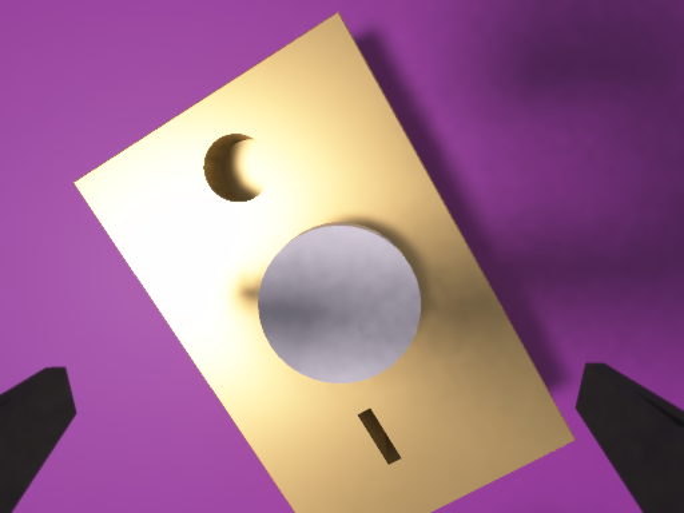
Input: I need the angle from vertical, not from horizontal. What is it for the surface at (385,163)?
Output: 90°
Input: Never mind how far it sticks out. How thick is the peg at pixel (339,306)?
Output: 4.5 centimetres
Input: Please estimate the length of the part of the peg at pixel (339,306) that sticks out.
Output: 1.0 centimetres
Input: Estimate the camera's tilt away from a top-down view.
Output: 9°
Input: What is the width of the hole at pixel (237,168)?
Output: 1.9 centimetres
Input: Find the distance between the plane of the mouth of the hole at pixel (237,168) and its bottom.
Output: 1.9 centimetres
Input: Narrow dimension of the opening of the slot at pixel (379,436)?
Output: 0.5 centimetres
